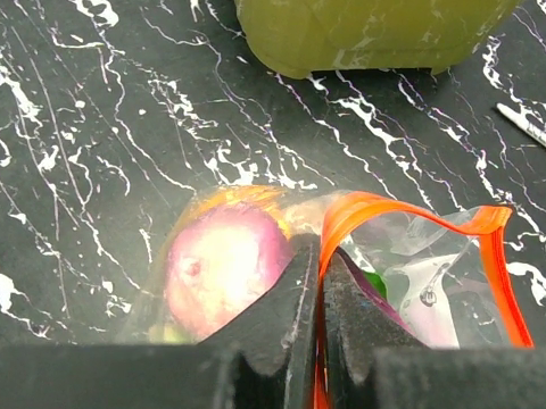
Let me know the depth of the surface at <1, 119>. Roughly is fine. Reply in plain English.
The depth of the surface at <1, 119> is 41 cm.
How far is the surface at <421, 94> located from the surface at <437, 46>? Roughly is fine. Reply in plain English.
As the crow flies, the surface at <421, 94> to the surface at <437, 46> is 6 cm.
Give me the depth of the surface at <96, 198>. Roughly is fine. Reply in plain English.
From the lens, the surface at <96, 198> is about 40 cm away.
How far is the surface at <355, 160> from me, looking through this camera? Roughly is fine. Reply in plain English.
From the viewpoint of this photo, the surface at <355, 160> is 44 cm away.
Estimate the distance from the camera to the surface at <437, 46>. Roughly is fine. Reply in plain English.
Looking through the camera, the surface at <437, 46> is about 41 cm away.
